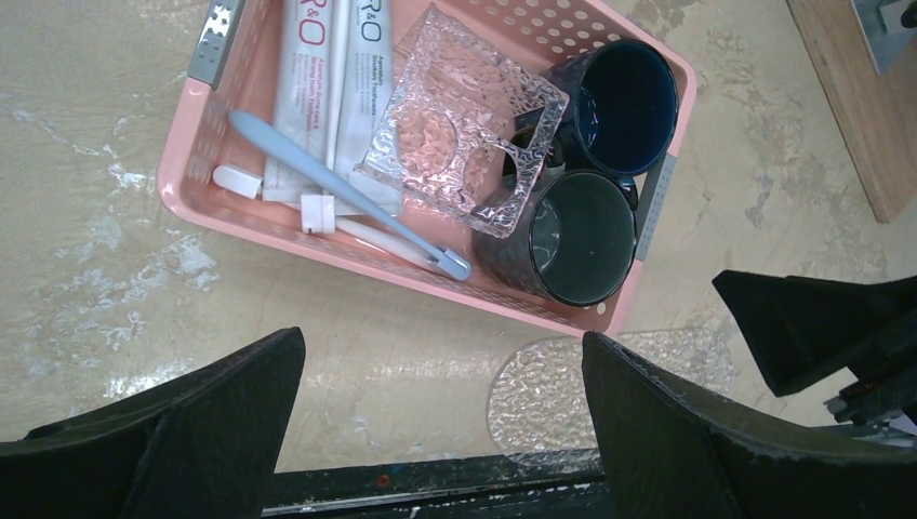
Q: The dark mug seen at x=561, y=260 width in mm? A rough figure will do.
A: about 98 millimeters
Q: What's the camera depth reading for the pink basket seen at x=540, y=29 in mm? A rough figure will do.
A: about 338 millimeters
Q: Work out how far the dark mug seen at x=561, y=260 is from the camera's viewpoint. In mm, please. A rough figure will do.
A: about 368 millimeters
